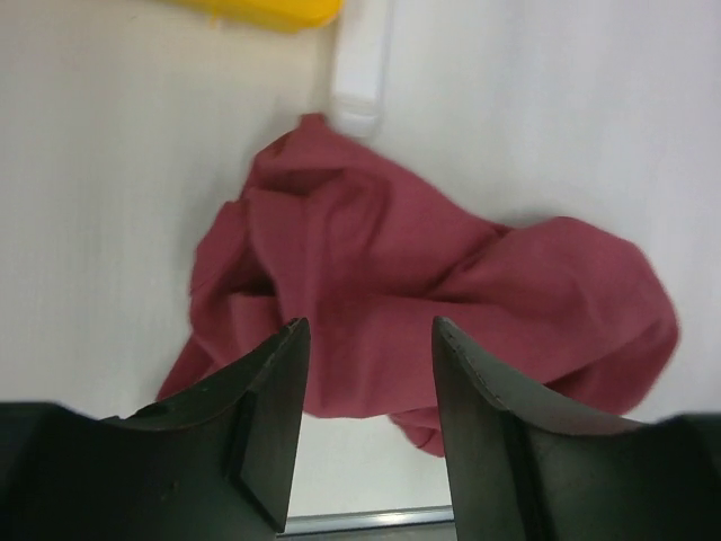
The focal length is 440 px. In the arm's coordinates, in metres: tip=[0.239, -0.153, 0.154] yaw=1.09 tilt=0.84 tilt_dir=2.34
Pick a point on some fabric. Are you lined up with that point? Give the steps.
Fabric: pixel (334, 237)
Where the gripper would land, going straight down: (318, 295)
Offset right in the image ≈ 0.015 m
Offset up in the image ≈ 0.030 m
Image right, in the arm's axes = (cos(yaw), sin(yaw)) = (cos(1.09), sin(1.09)) = (0.462, 0.887)
Image up, in the arm's axes = (-sin(yaw), cos(yaw)) = (-0.887, 0.462)
Move = offset right · image right + offset up · image up = 0.015 · (0.462, 0.887) + 0.030 · (-0.887, 0.462) = (-0.020, 0.027) m
Target = tip + move = (0.239, -0.153) + (-0.020, 0.027) = (0.219, -0.126) m
Length of the move = √((-0.020)² + 0.027²) = 0.034 m
Lined up (within 0.02 m)? 0.034 ≥ 0.02, so no
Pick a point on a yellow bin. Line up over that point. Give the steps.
Yellow bin: pixel (286, 16)
Where the gripper would land, going straight down: (318, 295)
Offset right in the image ≈ -0.013 m
Offset up in the image ≈ 0.138 m
Image right, in the arm's axes = (cos(yaw), sin(yaw)) = (cos(1.09), sin(1.09)) = (0.462, 0.887)
Image up, in the arm's axes = (-sin(yaw), cos(yaw)) = (-0.887, 0.462)
Move = offset right · image right + offset up · image up = -0.013 · (0.462, 0.887) + 0.138 · (-0.887, 0.462) = (-0.128, 0.052) m
Target = tip + move = (0.239, -0.153) + (-0.128, 0.052) = (0.111, -0.101) m
Length of the move = √((-0.128)² + 0.052²) = 0.138 m
Lined up to begin with (within 0.02 m)? 0.138 ≥ 0.02, so no
